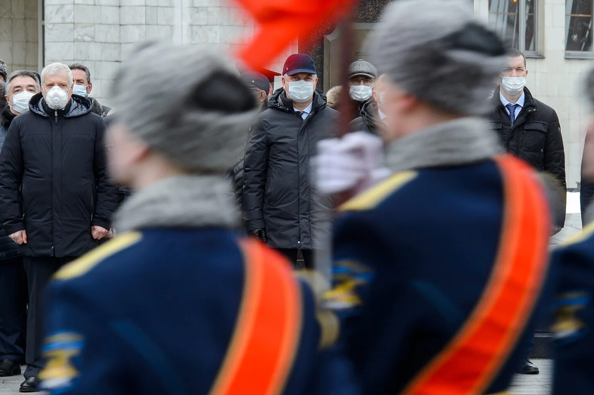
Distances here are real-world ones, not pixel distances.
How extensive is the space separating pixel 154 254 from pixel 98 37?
40063 millimetres

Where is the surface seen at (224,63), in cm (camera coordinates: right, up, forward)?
(-13, 24, 473)

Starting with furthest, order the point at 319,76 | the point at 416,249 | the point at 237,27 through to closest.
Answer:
the point at 237,27, the point at 319,76, the point at 416,249

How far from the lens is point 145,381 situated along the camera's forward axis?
430 cm

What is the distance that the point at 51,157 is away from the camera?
16.3 m

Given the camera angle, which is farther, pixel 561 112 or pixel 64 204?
pixel 561 112

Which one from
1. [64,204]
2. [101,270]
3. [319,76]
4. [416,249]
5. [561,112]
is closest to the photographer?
[101,270]

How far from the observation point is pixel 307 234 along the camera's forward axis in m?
16.7

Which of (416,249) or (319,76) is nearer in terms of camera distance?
(416,249)

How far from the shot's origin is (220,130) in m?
4.63

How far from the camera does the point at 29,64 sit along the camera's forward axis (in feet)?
172

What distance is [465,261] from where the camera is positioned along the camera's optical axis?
5.47 m

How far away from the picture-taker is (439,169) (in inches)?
222

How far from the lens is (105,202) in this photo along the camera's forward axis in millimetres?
16525

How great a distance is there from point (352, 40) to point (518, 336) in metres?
1.03

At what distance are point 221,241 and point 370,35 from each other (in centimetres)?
1565

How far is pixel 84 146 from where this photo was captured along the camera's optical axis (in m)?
16.3

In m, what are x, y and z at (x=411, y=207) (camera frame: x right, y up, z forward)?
(0.24, -0.02, 5.46)

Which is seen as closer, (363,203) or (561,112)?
(363,203)

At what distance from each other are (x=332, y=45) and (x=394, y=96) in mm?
17095

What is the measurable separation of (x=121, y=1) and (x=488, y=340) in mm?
39259

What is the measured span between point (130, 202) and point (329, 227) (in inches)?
55.9

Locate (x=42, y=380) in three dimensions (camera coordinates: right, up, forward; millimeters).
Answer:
(-445, -322, 4540)
